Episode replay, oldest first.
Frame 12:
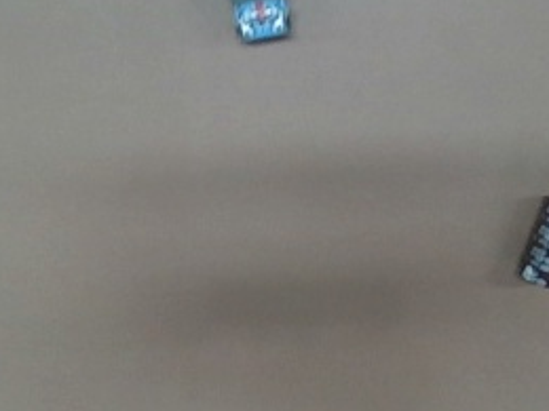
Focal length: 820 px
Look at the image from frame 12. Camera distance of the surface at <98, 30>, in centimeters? around 56.6 cm
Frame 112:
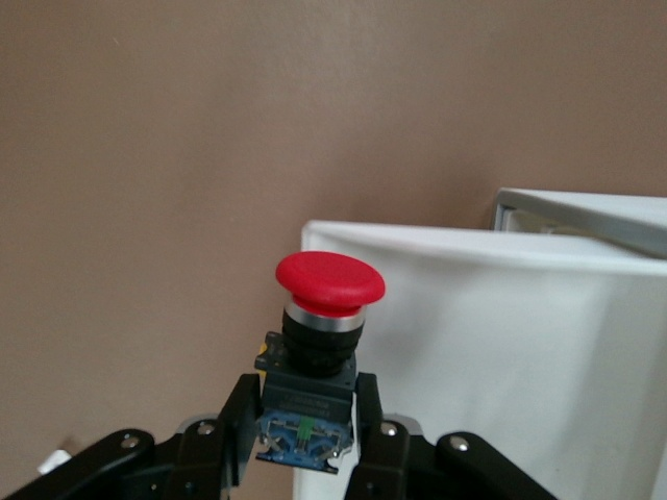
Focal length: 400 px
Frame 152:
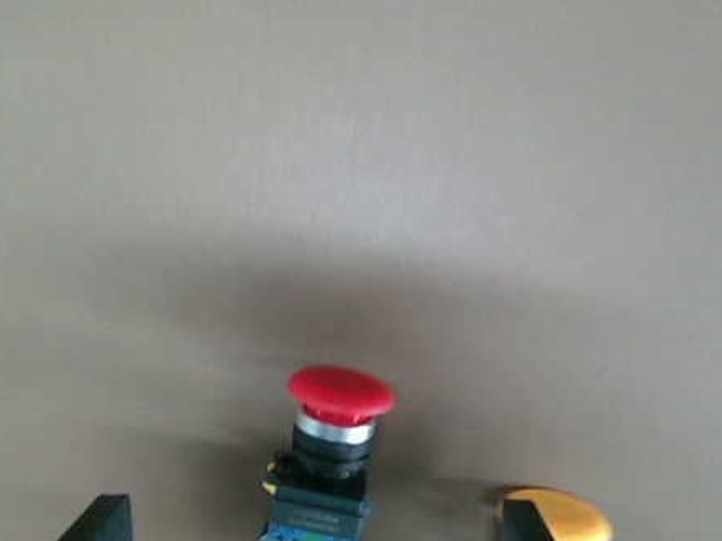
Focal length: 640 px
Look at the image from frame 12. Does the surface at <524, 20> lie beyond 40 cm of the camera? yes
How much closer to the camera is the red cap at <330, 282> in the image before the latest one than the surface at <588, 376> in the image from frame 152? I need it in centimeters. 11.0 cm
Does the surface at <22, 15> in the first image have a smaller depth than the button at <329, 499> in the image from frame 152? no
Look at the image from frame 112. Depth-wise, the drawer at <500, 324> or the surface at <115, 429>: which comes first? the drawer at <500, 324>
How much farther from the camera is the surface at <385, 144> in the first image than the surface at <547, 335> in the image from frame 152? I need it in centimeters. 33.3 cm
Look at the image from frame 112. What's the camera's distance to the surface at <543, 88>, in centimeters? around 32.5 cm
